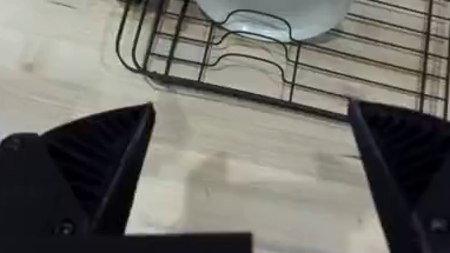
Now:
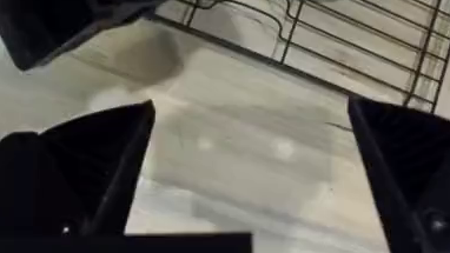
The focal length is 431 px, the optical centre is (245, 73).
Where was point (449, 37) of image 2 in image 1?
[445, 56]
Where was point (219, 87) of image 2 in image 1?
[235, 136]
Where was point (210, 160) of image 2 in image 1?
[236, 207]
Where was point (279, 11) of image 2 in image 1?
[280, 57]
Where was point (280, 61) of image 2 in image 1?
[288, 101]
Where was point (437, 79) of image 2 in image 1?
[443, 97]
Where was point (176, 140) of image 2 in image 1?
[201, 192]
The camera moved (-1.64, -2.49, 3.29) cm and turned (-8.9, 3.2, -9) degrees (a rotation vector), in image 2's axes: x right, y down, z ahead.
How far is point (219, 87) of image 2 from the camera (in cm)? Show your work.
Same point in image 1: (235, 136)
Lens distortion: small
Corrected for the turn = (235, 136) rotated by (8.9, -3.2, 9) degrees = (207, 65)
Shift in y = 65 − 87 = -22 px
Pixels from centre = 65 − 73 = -8 px
Depth = (focal length × move down − pixels from centre × move ahead) ÷ shift = (431 × (-2.49) − (-8) × 3.29) ÷ (-22) = (-1073.19 − (-26.32)) ÷ (-22) = -1046.87 ÷ (-22) = 47.6 cm
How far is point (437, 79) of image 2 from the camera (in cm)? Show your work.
Same point in image 1: (443, 97)
Lens distortion: small
Corrected for the turn = (443, 97) rotated by (8.9, -3.2, 9) degrees = (413, 59)
Shift in x = 413 − 437 = -24 px
Pixels from centre = 413 − 245 = 168 px
Depth = (focal length × move right − pixels from centre × move ahead) ÷ shift = (431 × (-1.64) − 168 × 3.29) ÷ (-24) = (-706.84 − 552.72) ÷ (-24) = -1259.56 ÷ (-24) = 52.5 cm
